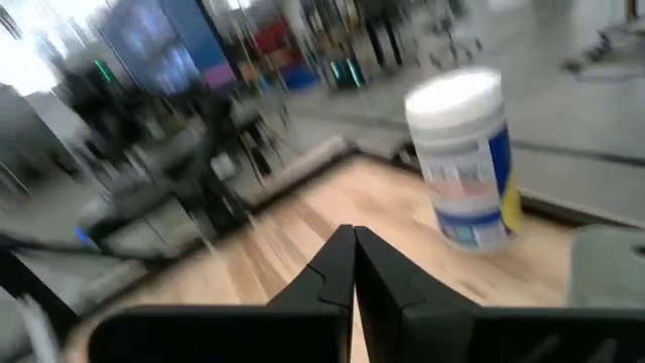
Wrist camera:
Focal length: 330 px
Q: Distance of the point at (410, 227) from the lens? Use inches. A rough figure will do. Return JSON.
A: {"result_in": 21}
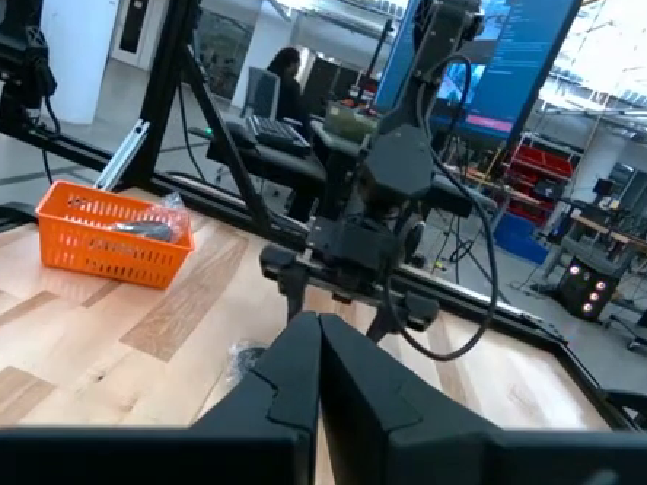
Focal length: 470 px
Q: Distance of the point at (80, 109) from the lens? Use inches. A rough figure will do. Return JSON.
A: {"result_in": 134}
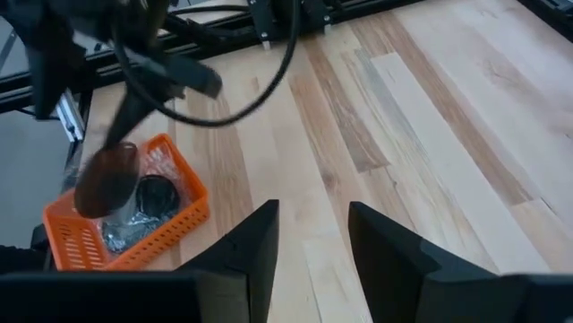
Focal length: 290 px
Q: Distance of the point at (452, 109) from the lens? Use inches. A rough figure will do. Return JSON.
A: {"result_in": 15}
